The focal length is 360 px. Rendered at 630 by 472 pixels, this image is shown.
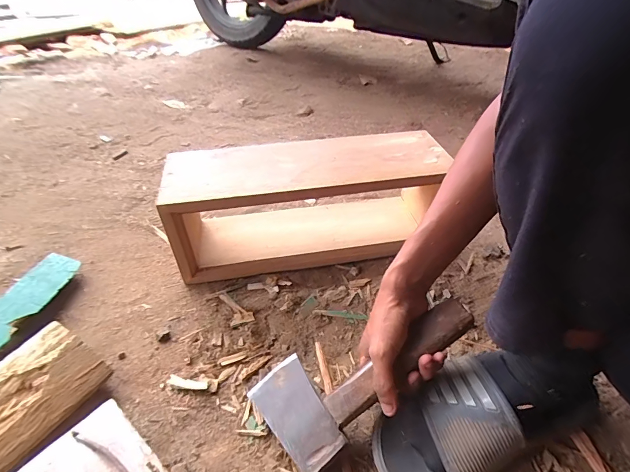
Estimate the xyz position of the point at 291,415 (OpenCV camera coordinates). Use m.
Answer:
(-0.024, 0.187, 0.378)

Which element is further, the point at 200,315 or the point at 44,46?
the point at 44,46

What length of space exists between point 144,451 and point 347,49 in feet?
4.915

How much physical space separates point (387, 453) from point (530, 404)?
5.73 inches

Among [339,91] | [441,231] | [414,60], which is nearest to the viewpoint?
[441,231]

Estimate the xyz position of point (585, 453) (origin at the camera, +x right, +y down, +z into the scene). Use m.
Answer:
(0.287, 0.231, 0.386)

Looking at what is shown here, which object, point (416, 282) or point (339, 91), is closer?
point (416, 282)

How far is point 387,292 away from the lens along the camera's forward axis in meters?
0.372

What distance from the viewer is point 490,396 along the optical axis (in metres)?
0.359

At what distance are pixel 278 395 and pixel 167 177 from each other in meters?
0.307

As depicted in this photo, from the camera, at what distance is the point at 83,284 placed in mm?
526

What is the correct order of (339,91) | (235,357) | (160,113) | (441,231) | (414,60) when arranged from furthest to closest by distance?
(414,60) > (339,91) > (160,113) > (235,357) > (441,231)

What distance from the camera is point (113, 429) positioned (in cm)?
33.2

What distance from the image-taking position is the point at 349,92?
1.107 meters

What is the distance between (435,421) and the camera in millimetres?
362

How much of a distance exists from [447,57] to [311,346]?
1.241 metres

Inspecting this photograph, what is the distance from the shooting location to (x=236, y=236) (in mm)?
575

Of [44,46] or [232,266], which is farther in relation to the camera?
[44,46]

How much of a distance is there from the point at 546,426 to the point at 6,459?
0.520 metres

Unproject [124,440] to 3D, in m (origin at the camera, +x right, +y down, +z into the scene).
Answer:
(-0.171, 0.183, 0.326)

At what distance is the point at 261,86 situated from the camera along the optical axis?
1093mm

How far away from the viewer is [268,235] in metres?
0.580

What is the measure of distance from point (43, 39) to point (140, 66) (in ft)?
1.135
